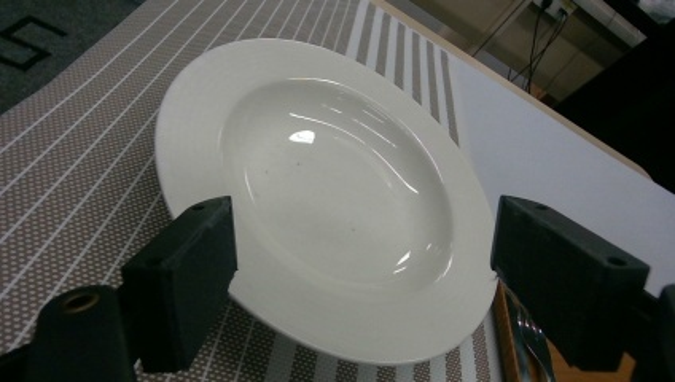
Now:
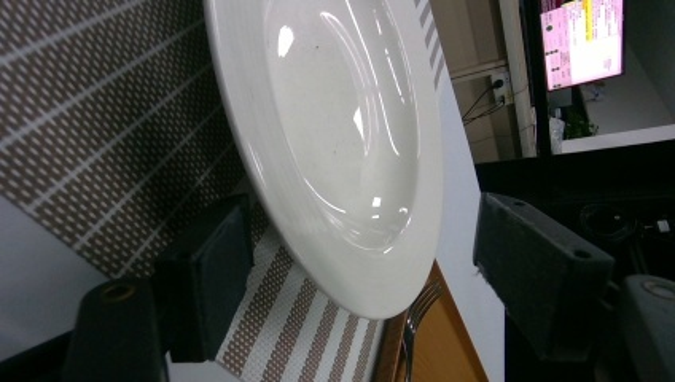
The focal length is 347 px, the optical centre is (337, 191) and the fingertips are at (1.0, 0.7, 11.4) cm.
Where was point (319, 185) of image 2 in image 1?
[341, 271]
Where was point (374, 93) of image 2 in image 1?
[368, 151]
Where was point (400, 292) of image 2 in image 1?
[463, 315]
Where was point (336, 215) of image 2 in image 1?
[363, 290]
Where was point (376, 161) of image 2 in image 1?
[399, 210]
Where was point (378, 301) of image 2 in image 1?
[435, 339]
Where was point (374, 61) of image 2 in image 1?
[353, 130]
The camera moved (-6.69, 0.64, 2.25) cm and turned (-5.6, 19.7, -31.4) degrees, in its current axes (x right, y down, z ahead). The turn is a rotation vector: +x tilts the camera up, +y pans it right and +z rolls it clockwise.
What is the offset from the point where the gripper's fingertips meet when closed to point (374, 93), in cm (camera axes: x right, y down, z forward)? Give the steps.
Match in image 1: (368, 151)
Lens distortion: small
With the camera's turn undone = (368, 151) rotated by (5.6, -19.7, 31.4) degrees = (279, 107)
Parallax in x = 279 - 374 = -95 px
Pixels from centre = 279 - 337 = -58 px
Depth = (focal length × move right - pixels from centre × move ahead) / parallax = (347 × (-6.69) - (-58) × 2.25) / (-95) = (-2321.43 - (-130.5)) / (-95) = -2190.93 / (-95) = 23.1 cm
Right of the camera = (x - centre x) × depth / focal length = (374 - 337) × 23.1 / 347 = 2.5 cm
Down from the camera = (y - centre y) × depth / focal length = (93 - 191) × 23.1 / 347 = -6.5 cm
Offset = (right, down, depth) - fingertips = (2.5, -6.5, 23.1) - (1.0, 0.7, 11.4) = (1.5, -7.2, 11.7) cm
Would the fingertips close on that exact spot? no
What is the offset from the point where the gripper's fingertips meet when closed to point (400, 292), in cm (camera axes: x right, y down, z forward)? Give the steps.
Match in image 1: (463, 315)
Lens distortion: small
With the camera's turn undone = (463, 315) rotated by (5.6, -19.7, 31.4) degrees = (274, 289)
Parallax in x = 274 - 400 = -126 px
Pixels from centre = 274 - 337 = -63 px
Depth = (focal length × move right - pixels from centre × move ahead) / parallax = (347 × (-6.69) - (-63) × 2.25) / (-126) = (-2321.43 - (-141.75)) / (-126) = -2179.68 / (-126) = 17.3 cm
Right of the camera = (x - centre x) × depth / focal length = (400 - 337) × 17.3 / 347 = 3.1 cm
Down from the camera = (y - centre y) × depth / focal length = (292 - 191) × 17.3 / 347 = 5.0 cm
Offset = (right, down, depth) - fingertips = (3.1, 5.0, 17.3) - (1.0, 0.7, 11.4) = (2.1, 4.3, 5.9) cm
Would the fingertips close on that exact spot? no
